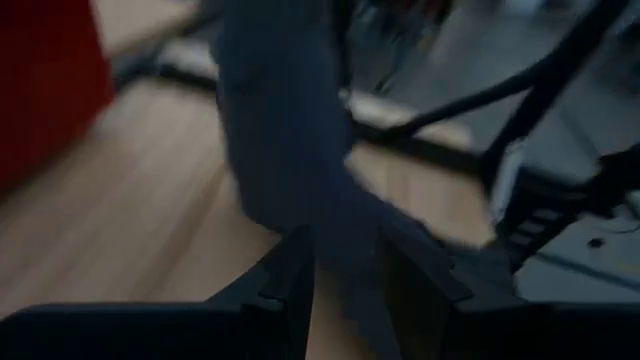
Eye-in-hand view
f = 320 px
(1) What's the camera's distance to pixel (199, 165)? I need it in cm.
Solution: 52.7 centimeters
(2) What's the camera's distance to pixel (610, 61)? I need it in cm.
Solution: 473.5 centimeters
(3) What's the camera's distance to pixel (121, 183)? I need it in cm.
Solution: 46.7 centimeters
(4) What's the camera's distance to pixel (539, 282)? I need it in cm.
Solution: 160.1 centimeters
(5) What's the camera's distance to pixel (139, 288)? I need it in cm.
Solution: 36.7 centimeters
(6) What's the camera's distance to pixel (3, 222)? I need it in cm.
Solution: 38.7 centimeters
